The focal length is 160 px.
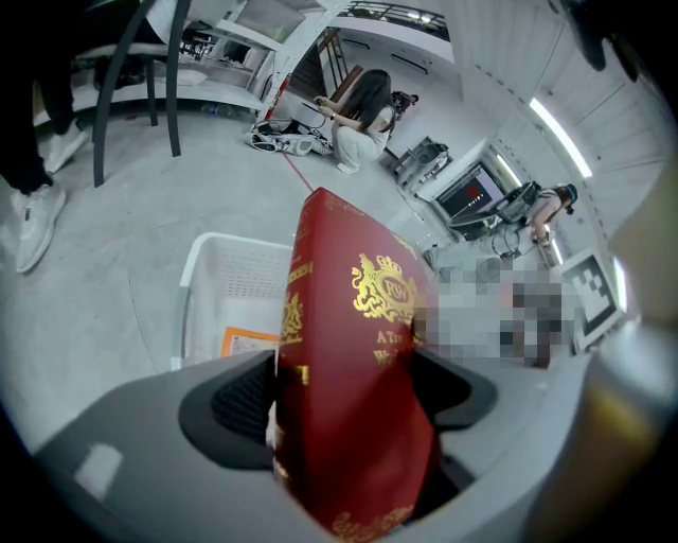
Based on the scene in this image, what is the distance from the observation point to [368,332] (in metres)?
0.098

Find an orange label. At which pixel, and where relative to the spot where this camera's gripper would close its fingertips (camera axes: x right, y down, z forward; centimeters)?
[250,343], offset (-18.5, 8.4, 15.0)

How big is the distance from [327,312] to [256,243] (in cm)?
19.4

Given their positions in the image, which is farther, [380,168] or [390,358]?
[380,168]

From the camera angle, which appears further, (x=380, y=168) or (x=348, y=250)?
(x=380, y=168)

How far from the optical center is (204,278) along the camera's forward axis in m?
0.200

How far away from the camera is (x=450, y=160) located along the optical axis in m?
2.828

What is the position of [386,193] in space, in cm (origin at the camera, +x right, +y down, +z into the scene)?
(49.3, -91.7, 176.7)

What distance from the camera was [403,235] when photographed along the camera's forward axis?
1.315 meters

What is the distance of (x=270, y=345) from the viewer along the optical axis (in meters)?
0.278

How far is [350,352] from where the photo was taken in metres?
0.086

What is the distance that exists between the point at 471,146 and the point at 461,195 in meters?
3.472

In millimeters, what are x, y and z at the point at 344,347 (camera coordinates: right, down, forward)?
(0, 44, 86)

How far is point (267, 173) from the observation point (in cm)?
65.4

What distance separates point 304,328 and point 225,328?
0.340m

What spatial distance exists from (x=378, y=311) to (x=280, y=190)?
735mm

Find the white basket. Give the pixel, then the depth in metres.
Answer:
[213, 285], 0.253 metres

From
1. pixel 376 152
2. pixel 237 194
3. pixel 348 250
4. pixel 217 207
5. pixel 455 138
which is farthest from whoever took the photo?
pixel 455 138

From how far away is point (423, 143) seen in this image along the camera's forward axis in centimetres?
293.3
